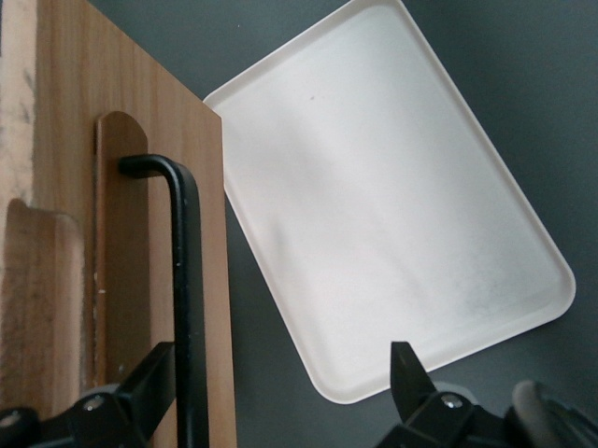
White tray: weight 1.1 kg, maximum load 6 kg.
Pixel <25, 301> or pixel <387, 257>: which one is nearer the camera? pixel <25, 301>
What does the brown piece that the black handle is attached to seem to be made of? It seems to be made of wood.
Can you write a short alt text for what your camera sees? An empty white tray lies on a dark grey surface beside a piece of wooden furniture with a black handle.
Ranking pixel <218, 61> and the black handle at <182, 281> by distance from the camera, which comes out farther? pixel <218, 61>
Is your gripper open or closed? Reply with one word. Open
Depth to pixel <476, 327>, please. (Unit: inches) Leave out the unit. 13.6
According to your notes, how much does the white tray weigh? 1.1 kg
